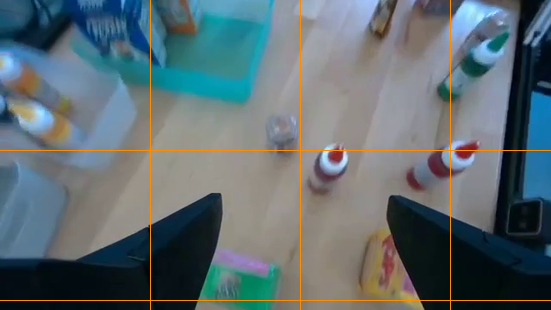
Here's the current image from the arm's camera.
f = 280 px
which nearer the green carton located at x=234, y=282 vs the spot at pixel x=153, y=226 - The spot at pixel x=153, y=226.
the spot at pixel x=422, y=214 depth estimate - 86 mm.
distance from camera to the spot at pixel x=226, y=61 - 446 mm.
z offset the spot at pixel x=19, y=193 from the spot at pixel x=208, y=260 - 201 mm.
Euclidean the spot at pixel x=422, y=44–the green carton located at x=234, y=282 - 468 mm.
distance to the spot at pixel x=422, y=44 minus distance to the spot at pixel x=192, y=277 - 383 mm.
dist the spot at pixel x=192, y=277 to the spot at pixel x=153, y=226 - 19 mm.
